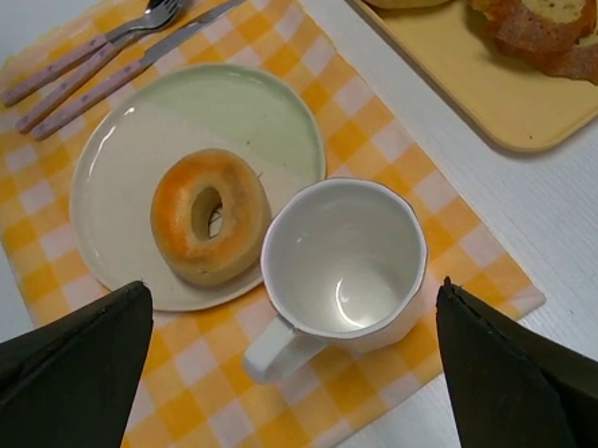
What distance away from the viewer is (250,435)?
34.1 cm

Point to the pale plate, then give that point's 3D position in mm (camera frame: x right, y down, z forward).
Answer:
(120,169), at (-147, -45, 441)

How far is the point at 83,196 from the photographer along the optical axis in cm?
43.9

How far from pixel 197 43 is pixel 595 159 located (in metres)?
0.340

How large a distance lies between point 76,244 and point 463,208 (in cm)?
29.7

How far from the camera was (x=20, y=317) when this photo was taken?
16.69 inches

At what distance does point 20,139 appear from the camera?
0.483 meters

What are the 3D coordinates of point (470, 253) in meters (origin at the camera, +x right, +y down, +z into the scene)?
(0.115, 0.020, 0.351)

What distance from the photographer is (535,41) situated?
1.195 feet

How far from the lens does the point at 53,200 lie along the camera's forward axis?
44.6 cm

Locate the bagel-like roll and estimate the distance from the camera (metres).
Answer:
(209,213), 0.385 metres

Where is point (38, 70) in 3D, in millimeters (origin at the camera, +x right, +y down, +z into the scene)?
(-244, -143, 503)

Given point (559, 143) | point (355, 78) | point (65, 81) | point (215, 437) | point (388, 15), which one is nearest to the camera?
point (215, 437)

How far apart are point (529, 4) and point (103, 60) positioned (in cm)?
36.0

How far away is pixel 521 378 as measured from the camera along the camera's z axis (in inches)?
3.58

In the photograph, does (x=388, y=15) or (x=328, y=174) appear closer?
(x=328, y=174)

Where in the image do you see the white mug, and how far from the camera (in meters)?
(343,259), 0.337 meters

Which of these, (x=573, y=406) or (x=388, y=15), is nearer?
(x=573, y=406)

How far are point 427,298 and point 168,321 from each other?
18.5cm

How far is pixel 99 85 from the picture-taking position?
479 millimetres
